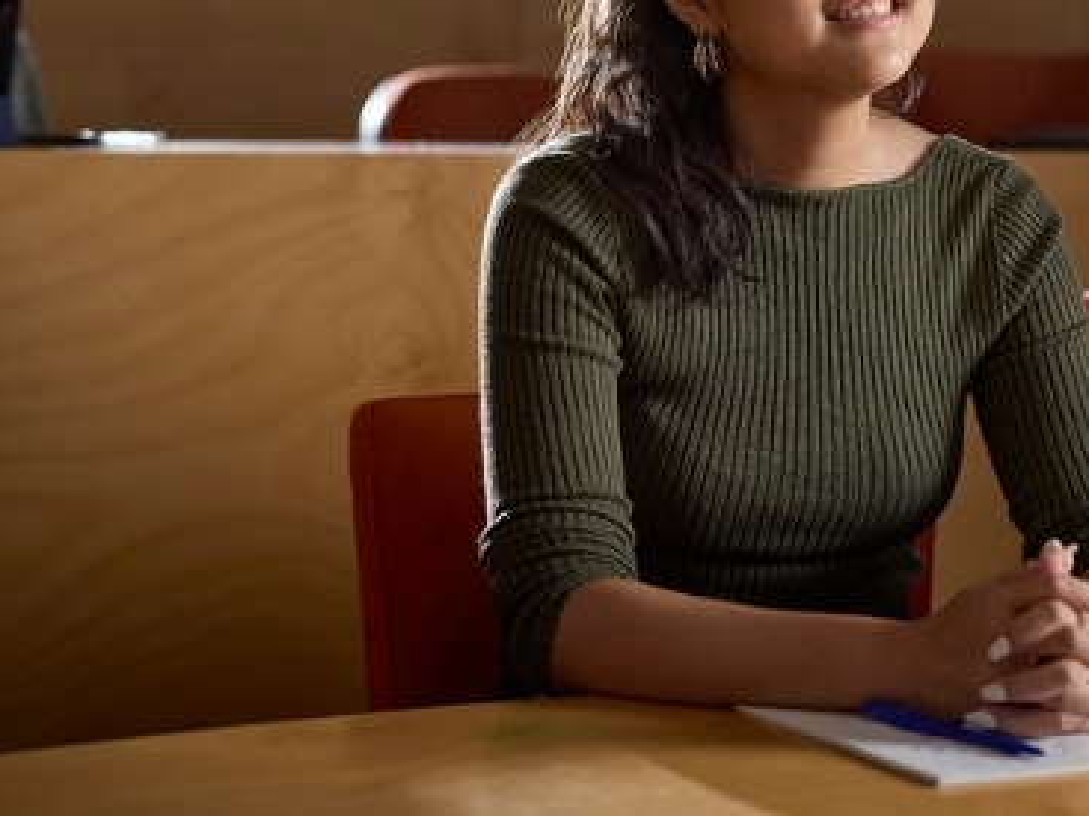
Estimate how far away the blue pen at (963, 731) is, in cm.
130.3
